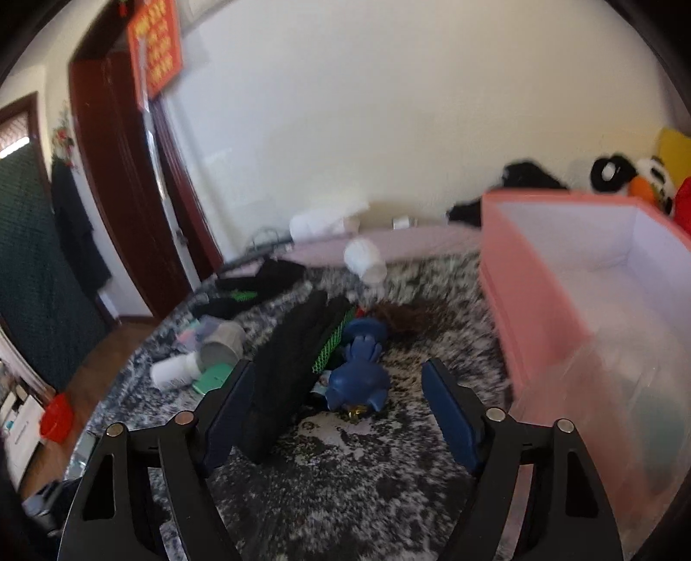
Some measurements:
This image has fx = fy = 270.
How far does the camera sit from the white cup seen at column 367, row 258? Use a full sentence.
The z-distance from the camera to the white cup seen at column 367, row 258 is 15.5 inches.
How far does the camera sit from point column 372, row 454? Use a full sentence.
The z-distance from the camera to point column 372, row 454 is 7.7 inches.
How far does the camera sit from point column 538, row 206? Use a full sentence.
The z-distance from the camera to point column 538, row 206 is 9.8 inches.
How far does the camera sit from point column 302, row 497? Use a full sentence.
The z-distance from the camera to point column 302, row 497 is 6.8 inches.
How far does the camera sit from the dark red door seen at column 125, row 185? Use a full sentence.
The z-distance from the camera to the dark red door seen at column 125, row 185 is 39.1 inches.
How far does the camera sit from the black glove seen at column 293, row 367? Use a full sentence.
The z-distance from the camera to the black glove seen at column 293, row 367 is 10.4 inches.
is point column 162, row 108 further away than 55 inches from cam
No
